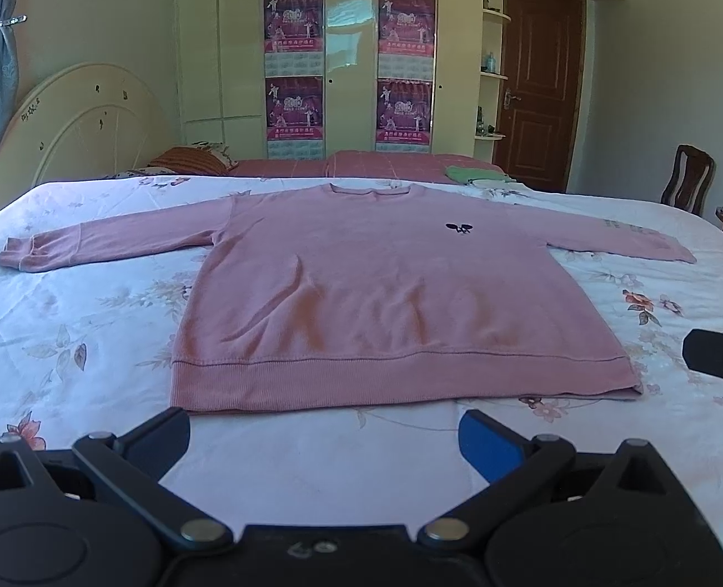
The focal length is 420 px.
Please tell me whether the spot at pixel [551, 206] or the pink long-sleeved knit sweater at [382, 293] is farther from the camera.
the spot at pixel [551, 206]
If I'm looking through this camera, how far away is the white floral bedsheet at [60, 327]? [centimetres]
about 37.5 cm
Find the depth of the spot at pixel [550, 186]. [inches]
about 136.5 in
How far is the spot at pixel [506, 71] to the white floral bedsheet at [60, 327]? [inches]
about 137.5 in
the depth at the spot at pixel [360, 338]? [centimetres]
about 39.1 cm
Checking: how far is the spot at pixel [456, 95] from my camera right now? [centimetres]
about 260.0 cm
